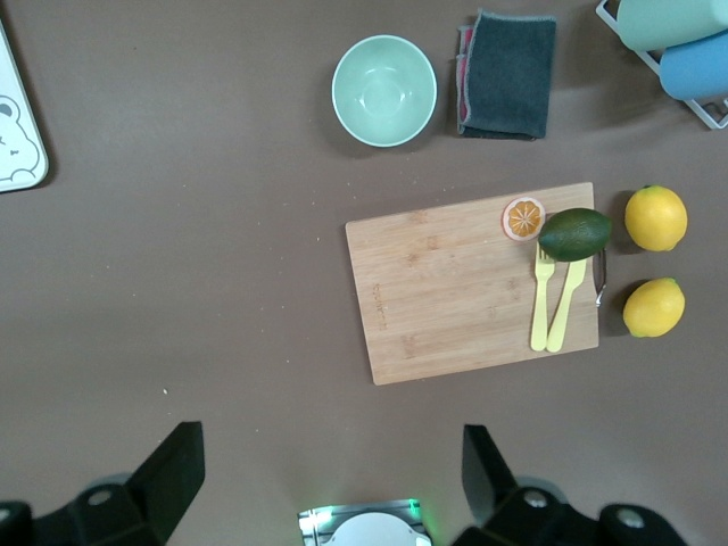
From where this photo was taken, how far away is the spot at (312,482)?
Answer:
69.1 cm
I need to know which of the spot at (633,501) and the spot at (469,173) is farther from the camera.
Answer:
the spot at (633,501)
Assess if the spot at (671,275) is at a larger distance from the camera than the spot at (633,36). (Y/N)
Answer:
Y
